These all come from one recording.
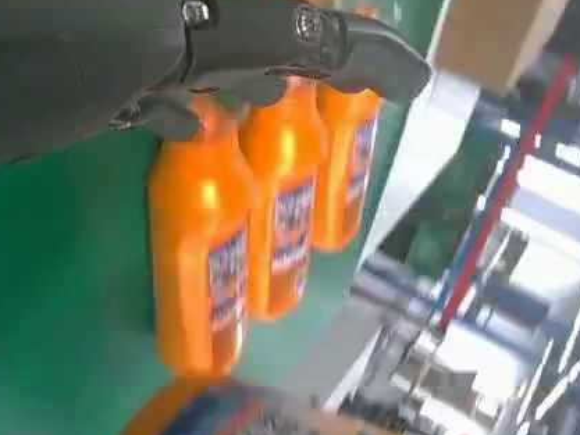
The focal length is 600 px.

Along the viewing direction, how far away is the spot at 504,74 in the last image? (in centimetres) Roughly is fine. ~90 cm
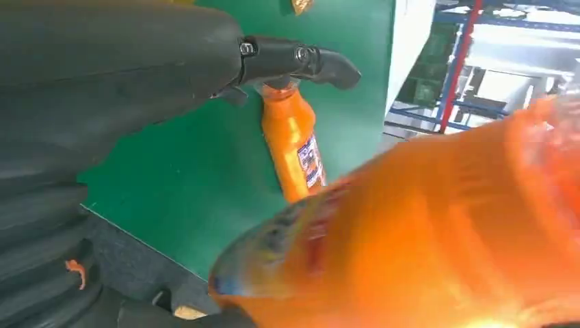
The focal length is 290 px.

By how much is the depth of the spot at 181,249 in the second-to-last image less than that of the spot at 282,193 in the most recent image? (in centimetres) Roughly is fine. 13 cm
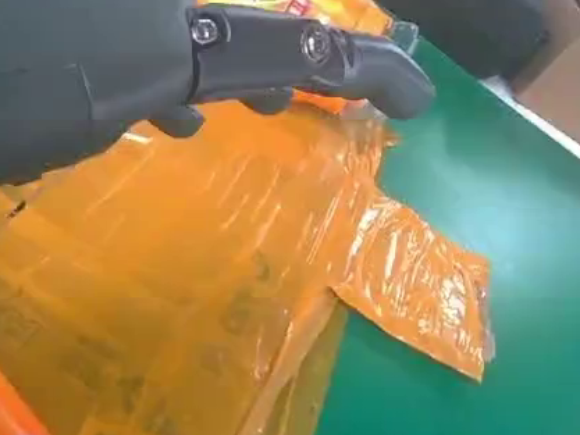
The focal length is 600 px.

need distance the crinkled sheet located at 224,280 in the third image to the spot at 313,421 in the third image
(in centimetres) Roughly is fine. ~9 cm
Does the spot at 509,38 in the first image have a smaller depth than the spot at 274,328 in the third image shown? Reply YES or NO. NO
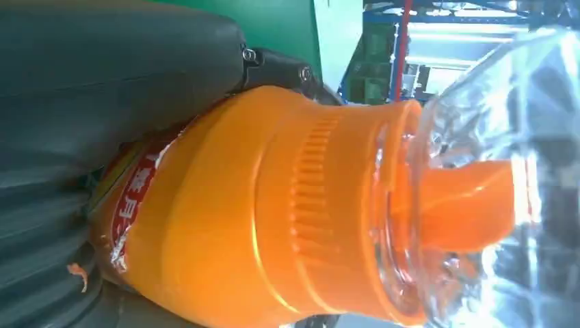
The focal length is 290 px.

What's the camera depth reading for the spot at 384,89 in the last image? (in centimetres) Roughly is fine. ~320 cm
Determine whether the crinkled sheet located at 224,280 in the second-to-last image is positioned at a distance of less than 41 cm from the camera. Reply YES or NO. YES
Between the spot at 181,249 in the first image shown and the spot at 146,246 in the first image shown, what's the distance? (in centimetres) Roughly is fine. ~5 cm
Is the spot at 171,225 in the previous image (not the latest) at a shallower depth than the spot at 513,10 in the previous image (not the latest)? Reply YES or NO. YES
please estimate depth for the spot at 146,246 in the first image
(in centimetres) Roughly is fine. ~46 cm
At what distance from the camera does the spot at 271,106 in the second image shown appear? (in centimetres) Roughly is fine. ~38 cm
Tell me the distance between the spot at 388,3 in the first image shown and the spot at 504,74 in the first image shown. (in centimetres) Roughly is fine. ~31 cm
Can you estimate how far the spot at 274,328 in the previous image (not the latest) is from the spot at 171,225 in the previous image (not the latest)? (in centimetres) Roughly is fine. ~8 cm
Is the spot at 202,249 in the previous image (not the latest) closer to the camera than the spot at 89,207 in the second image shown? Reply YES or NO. NO
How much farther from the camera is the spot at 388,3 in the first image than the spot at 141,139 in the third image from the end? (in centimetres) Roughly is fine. 41 cm
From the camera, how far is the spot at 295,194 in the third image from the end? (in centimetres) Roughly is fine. ~50 cm
